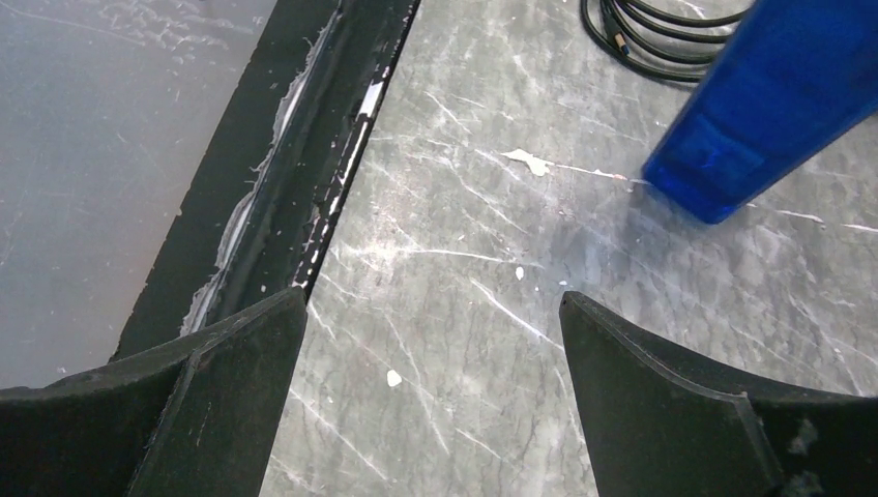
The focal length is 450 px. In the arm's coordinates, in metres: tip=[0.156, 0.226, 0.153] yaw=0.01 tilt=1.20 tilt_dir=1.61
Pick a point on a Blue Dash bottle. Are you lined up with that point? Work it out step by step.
Blue Dash bottle: at (785, 93)
Spot straight below the gripper: (458, 348)
Offset right in the image ~ 0.149 m
Offset up in the image ~ 0.094 m
Image right, in the arm's axes = (cos(yaw), sin(yaw)) = (cos(0.01), sin(0.01)) = (1.000, 0.010)
Image up, in the arm's axes = (-sin(yaw), cos(yaw)) = (-0.010, 1.000)
Move = offset right * image right + offset up * image up = 0.149 * (1.000, 0.010) + 0.094 * (-0.010, 1.000) = (0.148, 0.095) m
Target = tip + move = (0.156, 0.226) + (0.148, 0.095) = (0.304, 0.321) m
Length of the move = sqrt(0.148**2 + 0.095**2) = 0.176 m
Lined up (within 0.02 m)? 0.176 >= 0.02, so no
